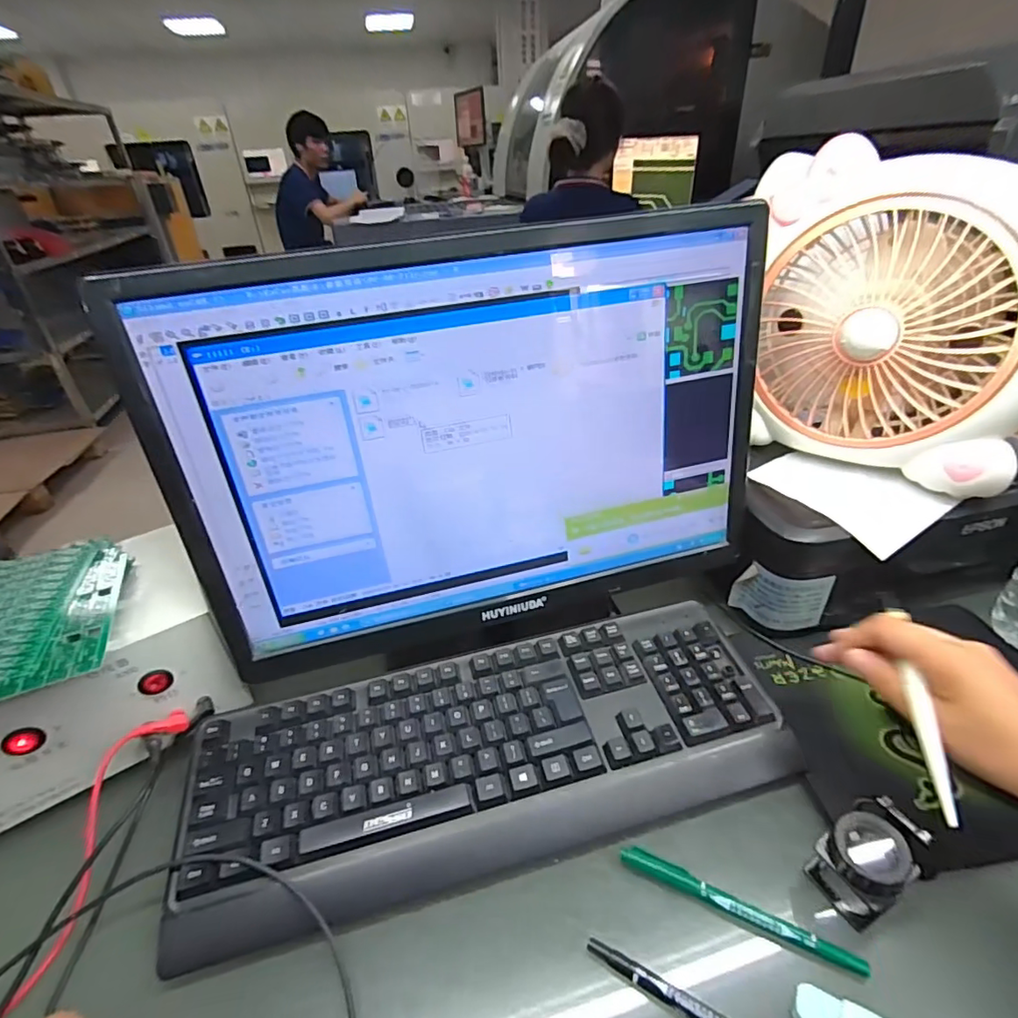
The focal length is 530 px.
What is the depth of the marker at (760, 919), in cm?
32.3
